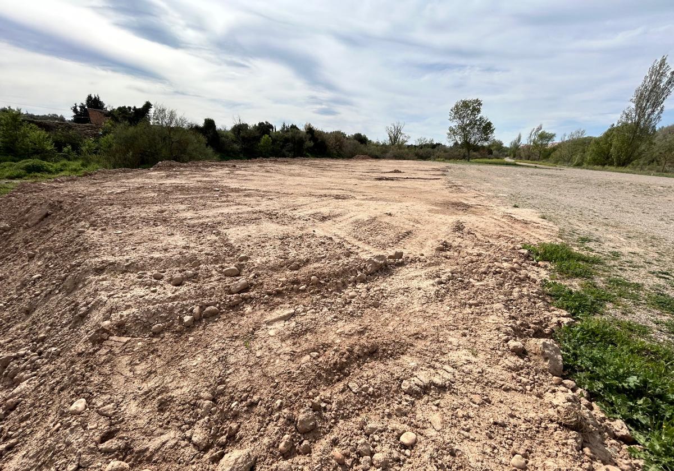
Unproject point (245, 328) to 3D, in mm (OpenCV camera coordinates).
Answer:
(-764, 778, 2396)

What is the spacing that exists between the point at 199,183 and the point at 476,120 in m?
32.0

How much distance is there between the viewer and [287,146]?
2528 cm

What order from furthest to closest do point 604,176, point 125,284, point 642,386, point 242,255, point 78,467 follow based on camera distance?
point 604,176 → point 242,255 → point 125,284 → point 642,386 → point 78,467

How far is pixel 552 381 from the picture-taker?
1.96 metres

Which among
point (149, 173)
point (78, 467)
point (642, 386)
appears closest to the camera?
point (78, 467)

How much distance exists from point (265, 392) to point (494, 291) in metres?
2.41

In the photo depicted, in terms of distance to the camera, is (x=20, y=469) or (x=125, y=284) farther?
(x=125, y=284)

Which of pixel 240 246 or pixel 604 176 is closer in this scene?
pixel 240 246

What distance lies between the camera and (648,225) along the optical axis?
5500mm

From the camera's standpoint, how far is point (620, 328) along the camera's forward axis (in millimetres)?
2402

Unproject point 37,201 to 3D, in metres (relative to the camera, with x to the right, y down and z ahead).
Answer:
(-5.90, -0.68, 5.64)

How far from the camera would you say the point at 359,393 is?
73.5 inches

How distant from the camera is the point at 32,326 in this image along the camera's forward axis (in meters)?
2.54

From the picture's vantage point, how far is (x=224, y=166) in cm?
1284

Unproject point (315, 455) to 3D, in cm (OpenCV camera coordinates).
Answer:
(-11, 118, 154)

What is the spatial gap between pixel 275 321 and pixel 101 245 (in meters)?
2.58

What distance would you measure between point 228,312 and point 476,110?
1400 inches

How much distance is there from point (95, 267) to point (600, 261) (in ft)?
19.4

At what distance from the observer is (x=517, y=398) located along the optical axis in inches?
72.6

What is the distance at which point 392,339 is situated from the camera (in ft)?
7.58

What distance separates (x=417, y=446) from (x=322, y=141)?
29793 millimetres

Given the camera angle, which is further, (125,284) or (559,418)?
(125,284)
